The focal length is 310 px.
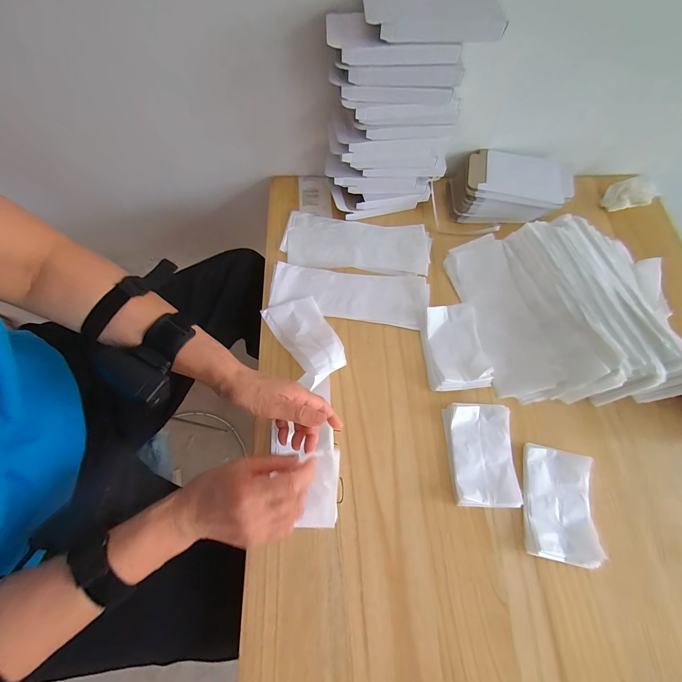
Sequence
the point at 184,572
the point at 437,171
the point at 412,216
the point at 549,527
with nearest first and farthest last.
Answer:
the point at 549,527 < the point at 184,572 < the point at 437,171 < the point at 412,216

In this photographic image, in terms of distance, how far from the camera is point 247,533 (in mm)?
264

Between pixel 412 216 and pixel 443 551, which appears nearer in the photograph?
pixel 443 551

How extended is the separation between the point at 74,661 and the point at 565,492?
62.4 centimetres

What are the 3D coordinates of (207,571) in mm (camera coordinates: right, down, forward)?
(-188, 325, 433)

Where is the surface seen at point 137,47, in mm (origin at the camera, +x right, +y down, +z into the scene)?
(-275, -395, 413)

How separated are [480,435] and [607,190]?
52.4 cm

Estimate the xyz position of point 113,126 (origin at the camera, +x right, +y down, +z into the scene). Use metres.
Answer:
(-0.366, -0.344, 0.493)

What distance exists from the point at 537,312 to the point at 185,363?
48.4cm

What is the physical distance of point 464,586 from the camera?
36.5 centimetres

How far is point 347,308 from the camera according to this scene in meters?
0.497

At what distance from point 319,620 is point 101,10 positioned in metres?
0.779

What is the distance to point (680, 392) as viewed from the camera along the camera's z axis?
1.371ft

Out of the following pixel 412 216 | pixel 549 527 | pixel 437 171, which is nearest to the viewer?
pixel 549 527

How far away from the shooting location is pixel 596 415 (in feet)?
1.448

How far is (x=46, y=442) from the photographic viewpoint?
30.7 centimetres

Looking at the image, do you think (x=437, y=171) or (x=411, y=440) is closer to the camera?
(x=411, y=440)

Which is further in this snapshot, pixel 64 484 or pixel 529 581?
pixel 529 581

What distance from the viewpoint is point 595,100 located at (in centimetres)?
47.2

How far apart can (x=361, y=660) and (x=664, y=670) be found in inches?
13.15

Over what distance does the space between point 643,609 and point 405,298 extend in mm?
480

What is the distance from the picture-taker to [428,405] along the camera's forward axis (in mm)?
446

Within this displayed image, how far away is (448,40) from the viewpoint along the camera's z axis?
1.160 feet
